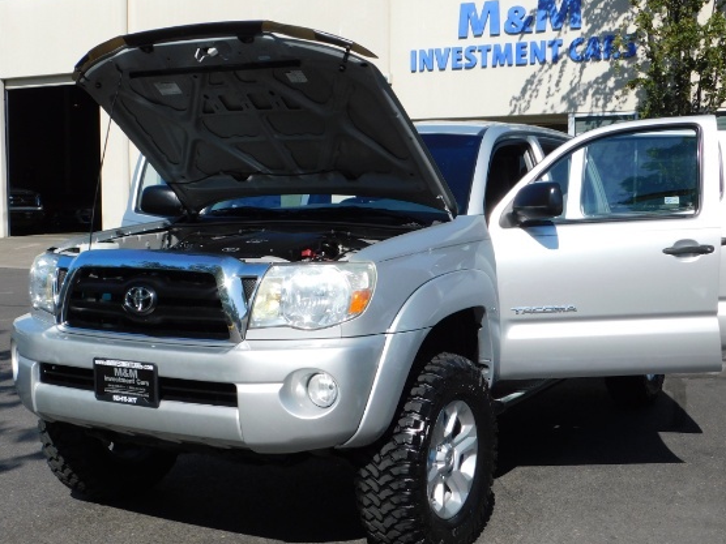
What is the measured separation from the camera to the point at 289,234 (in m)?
5.06

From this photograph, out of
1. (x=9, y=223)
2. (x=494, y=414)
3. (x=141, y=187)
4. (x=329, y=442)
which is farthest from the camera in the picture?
(x=9, y=223)

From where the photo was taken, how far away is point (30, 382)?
4.49m

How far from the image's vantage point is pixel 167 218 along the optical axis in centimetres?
604

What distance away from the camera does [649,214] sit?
208 inches

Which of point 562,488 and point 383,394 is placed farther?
point 562,488

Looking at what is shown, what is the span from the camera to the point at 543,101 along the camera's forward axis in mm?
18826

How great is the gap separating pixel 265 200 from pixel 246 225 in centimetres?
73

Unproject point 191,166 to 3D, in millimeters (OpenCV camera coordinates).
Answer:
(-905, -558, 5553)

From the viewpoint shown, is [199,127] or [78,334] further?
[199,127]

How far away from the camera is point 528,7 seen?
1878cm

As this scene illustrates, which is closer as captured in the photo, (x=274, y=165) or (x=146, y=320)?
(x=146, y=320)

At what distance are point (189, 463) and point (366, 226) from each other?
187cm

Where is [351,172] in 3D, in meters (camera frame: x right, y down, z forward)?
(-0.05, -0.49, 5.20)

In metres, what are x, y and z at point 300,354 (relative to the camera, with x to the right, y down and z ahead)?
(-0.23, 0.31, 3.93)

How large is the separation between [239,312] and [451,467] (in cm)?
117

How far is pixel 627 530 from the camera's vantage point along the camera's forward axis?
4750 millimetres

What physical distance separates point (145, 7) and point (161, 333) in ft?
65.3

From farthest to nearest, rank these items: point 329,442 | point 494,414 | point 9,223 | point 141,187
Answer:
point 9,223 → point 141,187 → point 494,414 → point 329,442

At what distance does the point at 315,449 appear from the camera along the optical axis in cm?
402

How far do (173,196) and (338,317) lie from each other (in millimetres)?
2156

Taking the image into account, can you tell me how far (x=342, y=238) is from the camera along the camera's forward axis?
15.9ft

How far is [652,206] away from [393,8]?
15.3 meters
